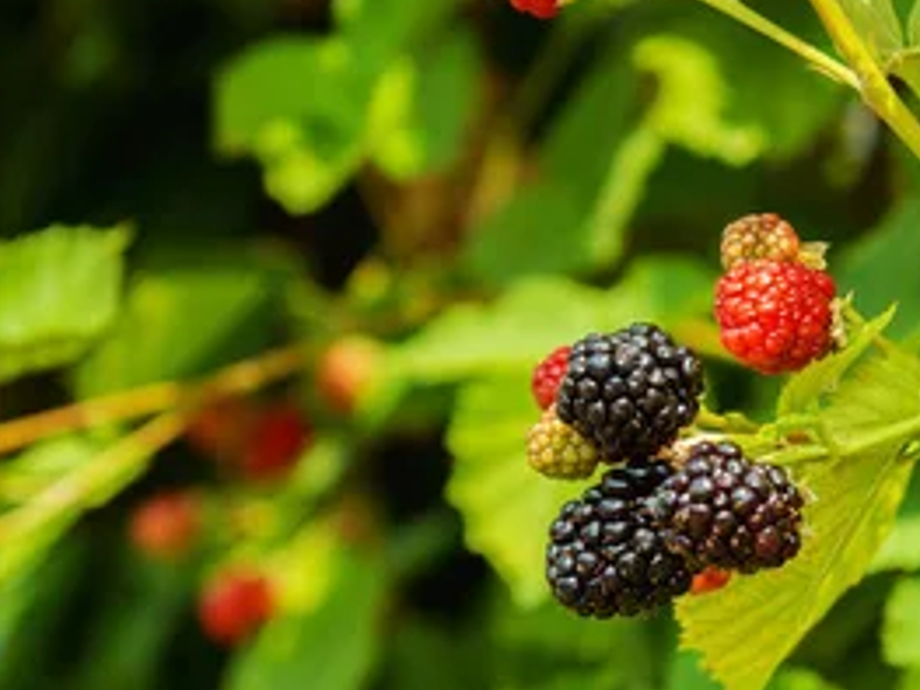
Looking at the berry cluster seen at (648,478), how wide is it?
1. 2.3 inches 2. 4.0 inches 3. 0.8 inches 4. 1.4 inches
4.
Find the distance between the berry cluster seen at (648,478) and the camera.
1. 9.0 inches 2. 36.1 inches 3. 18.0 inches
3.
